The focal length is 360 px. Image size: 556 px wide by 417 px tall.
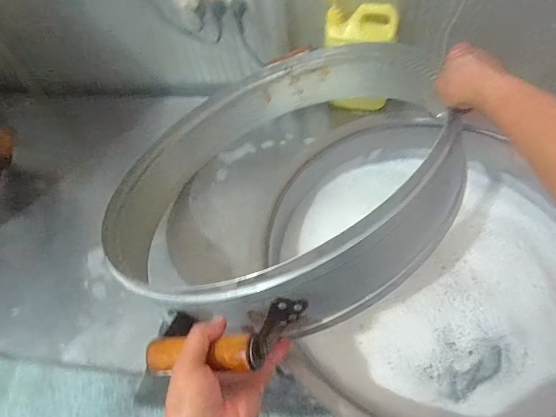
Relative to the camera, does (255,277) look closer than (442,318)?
Yes

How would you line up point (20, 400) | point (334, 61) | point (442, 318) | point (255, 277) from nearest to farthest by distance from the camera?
point (255, 277), point (442, 318), point (20, 400), point (334, 61)

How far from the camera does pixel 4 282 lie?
68.8 cm

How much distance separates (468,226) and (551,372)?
0.719 feet

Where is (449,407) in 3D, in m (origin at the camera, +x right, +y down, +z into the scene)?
(0.197, 0.228, 0.398)

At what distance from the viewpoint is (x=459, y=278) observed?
0.491 metres

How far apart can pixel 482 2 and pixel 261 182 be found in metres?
0.549

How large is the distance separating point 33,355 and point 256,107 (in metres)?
0.603

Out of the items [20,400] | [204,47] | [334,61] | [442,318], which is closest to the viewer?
[442,318]

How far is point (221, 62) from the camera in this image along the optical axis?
2.907ft

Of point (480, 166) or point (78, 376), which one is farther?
point (480, 166)

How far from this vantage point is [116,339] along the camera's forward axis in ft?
1.901

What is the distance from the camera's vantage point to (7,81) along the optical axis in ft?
3.322

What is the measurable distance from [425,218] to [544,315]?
0.720 ft

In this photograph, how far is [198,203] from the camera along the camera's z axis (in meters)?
0.736

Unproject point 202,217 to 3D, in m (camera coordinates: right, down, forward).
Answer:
(-0.149, 0.017, 0.719)

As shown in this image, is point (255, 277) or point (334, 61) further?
point (334, 61)

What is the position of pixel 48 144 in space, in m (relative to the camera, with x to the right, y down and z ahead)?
(-0.589, -0.166, 0.953)

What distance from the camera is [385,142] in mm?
610

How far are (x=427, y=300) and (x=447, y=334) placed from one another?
0.048m

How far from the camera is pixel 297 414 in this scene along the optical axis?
19.04 inches

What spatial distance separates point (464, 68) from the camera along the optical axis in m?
0.363

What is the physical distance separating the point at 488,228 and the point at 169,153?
0.596 meters
